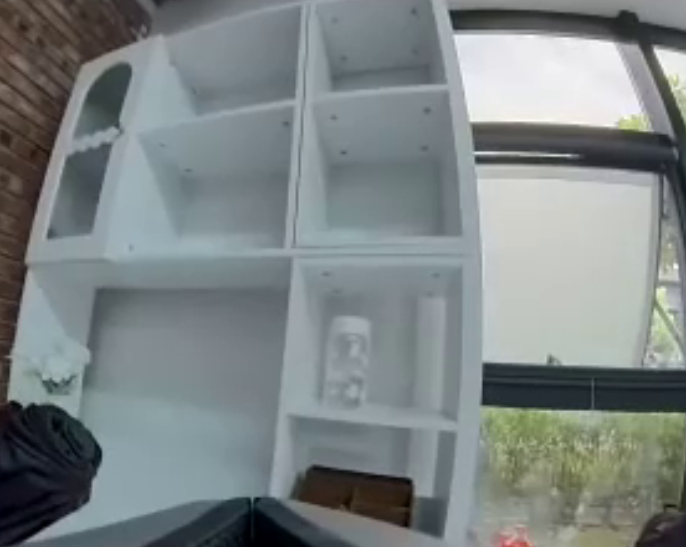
i need the depth for point column 369, row 1
=> About 77.6 cm from the camera.
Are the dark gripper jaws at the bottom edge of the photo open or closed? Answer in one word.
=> Closed
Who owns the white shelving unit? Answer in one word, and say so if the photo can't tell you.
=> Unknown
Tell me the distance from the viewpoint to point column 471, row 242.
=> 58.0 cm or so.
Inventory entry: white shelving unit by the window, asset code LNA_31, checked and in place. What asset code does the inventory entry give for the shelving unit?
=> The asset code given for the shelving unit is LNA_31.
Camera-to-spot at column 3, row 473 range?
=> Its depth is about 10.7 cm.
How far is point column 493, row 423 from me, looking through this camera?
=> It's 115.2 cm away.
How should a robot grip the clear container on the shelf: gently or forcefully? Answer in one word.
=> Gently
